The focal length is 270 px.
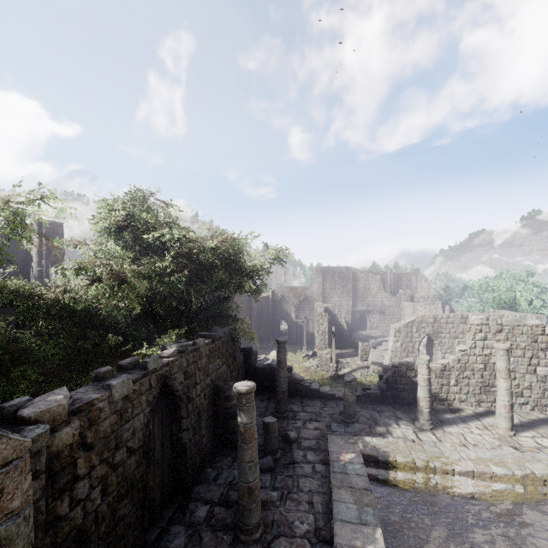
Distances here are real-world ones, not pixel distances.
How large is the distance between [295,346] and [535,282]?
1266 inches

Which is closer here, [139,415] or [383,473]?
[139,415]

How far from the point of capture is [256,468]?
24.2ft

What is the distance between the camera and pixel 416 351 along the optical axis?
87.3 feet

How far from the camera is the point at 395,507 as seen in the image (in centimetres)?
871

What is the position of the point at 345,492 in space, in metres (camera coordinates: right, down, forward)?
(2.20, 6.72, 8.41)

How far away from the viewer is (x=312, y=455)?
10953mm

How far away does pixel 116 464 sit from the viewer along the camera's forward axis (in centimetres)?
596

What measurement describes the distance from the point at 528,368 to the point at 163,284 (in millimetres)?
19135

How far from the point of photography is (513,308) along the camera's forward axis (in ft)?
113

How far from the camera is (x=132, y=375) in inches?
269

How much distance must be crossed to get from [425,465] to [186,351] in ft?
31.6

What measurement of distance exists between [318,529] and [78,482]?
6247 millimetres

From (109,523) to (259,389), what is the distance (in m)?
11.7

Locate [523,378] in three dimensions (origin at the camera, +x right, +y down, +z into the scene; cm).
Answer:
(1338, 562, 1469)

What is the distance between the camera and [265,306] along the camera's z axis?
46.7m

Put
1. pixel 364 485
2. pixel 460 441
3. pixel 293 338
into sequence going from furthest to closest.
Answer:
1. pixel 293 338
2. pixel 460 441
3. pixel 364 485

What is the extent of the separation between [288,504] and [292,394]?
8343mm

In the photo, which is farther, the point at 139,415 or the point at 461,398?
the point at 461,398

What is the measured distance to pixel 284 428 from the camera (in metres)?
13.1

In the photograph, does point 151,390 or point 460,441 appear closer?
point 151,390

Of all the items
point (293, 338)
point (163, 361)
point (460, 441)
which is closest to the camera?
point (163, 361)

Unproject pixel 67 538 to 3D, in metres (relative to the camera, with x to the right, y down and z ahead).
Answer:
(-3.64, 4.65, 4.82)
